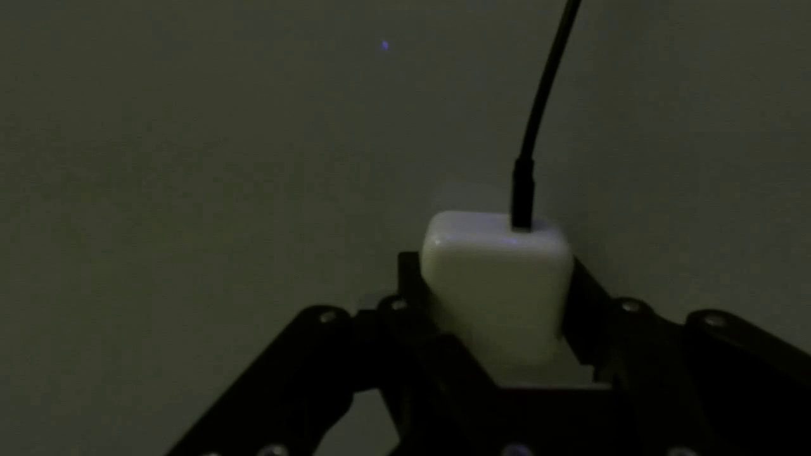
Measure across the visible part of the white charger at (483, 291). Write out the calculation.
Real span ≈ 4.4 cm
Edge pixels: (425, 281), (563, 305)
Span in pixels = √((563 - 425)² + (305 - 281)²) = 140 px
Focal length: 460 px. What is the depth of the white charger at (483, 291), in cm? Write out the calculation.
Distance = focal length × real span / span in pixels = 460 × 4.4 / 140 = 14.5 cm
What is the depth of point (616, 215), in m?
0.170
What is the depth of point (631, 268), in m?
0.177
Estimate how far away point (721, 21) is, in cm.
14.5
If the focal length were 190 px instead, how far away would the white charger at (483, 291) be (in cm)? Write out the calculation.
Distance = focal length × real span / span in pixels = 190 × 4.4 / 140 = 6.0 cm
